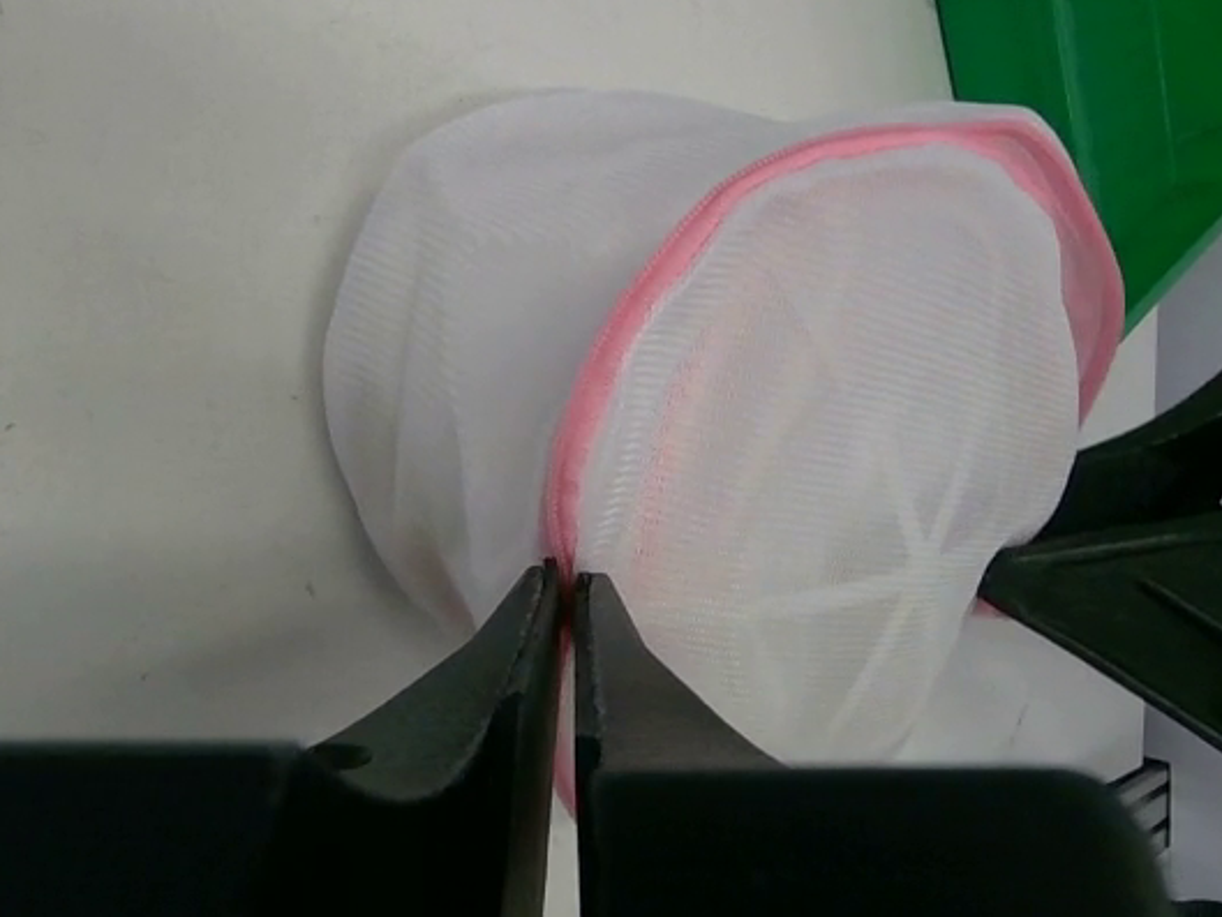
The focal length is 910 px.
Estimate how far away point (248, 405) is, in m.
0.229
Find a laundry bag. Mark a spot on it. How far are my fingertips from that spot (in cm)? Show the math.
Where the fingertips would meet: at (568, 587), depth ≈ 14.9 cm
Laundry bag: at (763, 370), depth ≈ 17.0 cm
Ahead = object depth − fingertip depth = 17.0 − 14.9 = 2.1 cm
Right of the fingertips ≈ 3.6 cm
Down from the fingertips ≈ -3.8 cm
Straight-line distance = √(ahead² + right² + down²) = √(2.1² + 3.6² + (-3.8)²) = 5.6 cm
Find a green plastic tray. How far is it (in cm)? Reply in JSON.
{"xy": [1107, 24], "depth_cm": 62.2}
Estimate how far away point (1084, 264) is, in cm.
21.2
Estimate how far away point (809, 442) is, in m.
0.178
